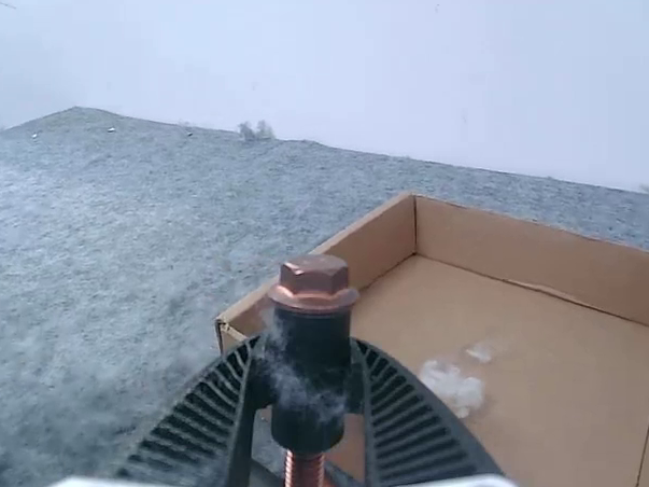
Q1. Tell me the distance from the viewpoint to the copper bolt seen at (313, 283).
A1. ~10.5 centimeters

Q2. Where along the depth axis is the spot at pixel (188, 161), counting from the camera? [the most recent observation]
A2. ~44.8 centimeters

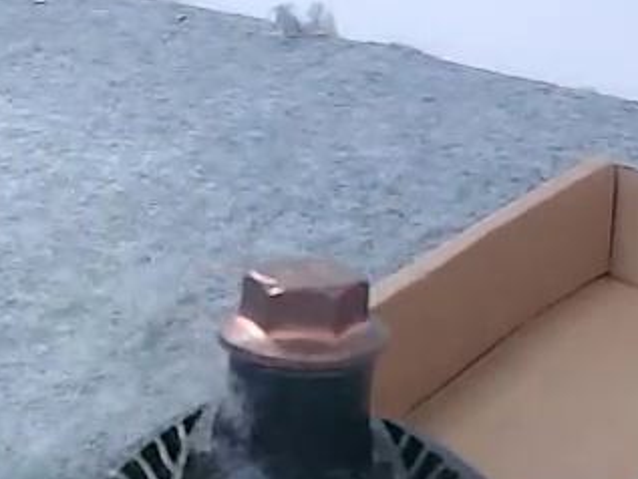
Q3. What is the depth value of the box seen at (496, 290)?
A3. ~24.3 centimeters

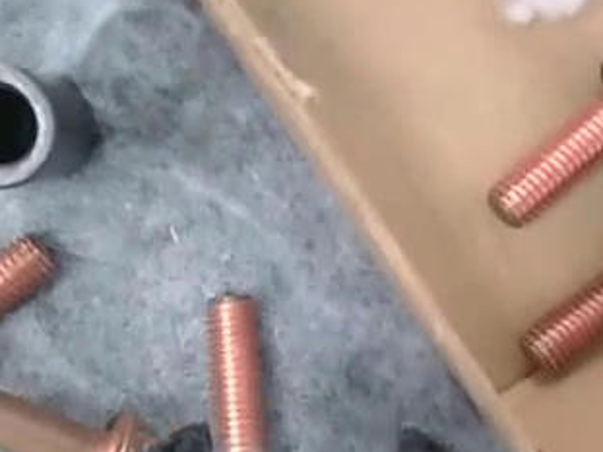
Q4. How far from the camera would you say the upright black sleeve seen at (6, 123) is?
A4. ~14.3 centimeters

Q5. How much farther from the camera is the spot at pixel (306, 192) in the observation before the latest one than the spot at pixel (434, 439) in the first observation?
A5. 25.5 centimeters

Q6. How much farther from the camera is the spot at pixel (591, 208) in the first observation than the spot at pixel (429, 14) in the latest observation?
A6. 16.6 centimeters

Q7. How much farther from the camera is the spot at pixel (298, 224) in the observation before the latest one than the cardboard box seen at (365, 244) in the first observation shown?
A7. 7.0 centimeters

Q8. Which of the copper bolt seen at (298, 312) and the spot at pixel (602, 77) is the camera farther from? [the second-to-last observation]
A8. the spot at pixel (602, 77)

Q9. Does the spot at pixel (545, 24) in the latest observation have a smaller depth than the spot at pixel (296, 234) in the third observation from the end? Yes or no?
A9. yes

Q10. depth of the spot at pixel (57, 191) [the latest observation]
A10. ~15.8 centimeters

